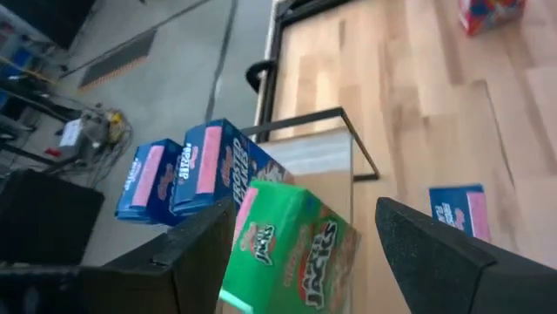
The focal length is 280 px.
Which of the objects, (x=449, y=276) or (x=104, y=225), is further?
(x=104, y=225)

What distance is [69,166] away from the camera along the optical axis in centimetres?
270.1

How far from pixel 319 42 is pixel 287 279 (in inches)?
21.65

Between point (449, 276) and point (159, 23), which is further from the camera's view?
point (159, 23)

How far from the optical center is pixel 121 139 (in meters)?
2.613

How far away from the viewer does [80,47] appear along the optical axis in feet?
14.619

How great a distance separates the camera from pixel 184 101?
7.772ft

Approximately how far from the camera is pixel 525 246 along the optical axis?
303 mm

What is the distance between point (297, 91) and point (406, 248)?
0.515 metres

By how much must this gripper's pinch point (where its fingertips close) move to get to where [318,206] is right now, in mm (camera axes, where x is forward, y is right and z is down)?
(69, 13, 10)

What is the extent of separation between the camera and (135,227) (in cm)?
198.3

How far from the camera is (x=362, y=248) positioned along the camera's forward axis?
385 mm

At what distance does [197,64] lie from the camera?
8.259 feet

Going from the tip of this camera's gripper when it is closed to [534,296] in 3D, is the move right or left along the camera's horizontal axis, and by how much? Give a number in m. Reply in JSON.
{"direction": "right", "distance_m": 0.033}

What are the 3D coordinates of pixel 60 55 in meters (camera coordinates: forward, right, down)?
(4.401, -3.479, -1.644)

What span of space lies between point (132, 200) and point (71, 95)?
4517 mm

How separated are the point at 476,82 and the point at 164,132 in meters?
2.279

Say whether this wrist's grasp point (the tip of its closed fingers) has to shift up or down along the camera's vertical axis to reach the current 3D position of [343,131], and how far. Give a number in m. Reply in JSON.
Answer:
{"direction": "up", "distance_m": 0.050}

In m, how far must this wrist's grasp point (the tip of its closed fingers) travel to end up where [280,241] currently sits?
0.055

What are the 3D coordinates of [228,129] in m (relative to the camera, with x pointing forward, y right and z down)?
(0.224, -0.042, -0.024)

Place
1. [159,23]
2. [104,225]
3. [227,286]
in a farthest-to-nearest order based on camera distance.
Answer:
[159,23], [104,225], [227,286]

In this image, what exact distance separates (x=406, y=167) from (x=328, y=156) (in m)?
0.164

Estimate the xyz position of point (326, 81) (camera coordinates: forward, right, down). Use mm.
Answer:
(545, 89, -151)

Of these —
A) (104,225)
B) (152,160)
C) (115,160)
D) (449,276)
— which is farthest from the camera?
(115,160)

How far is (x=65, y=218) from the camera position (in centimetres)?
205.4

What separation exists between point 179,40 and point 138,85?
2.079ft

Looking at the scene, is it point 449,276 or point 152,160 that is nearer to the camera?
point 449,276
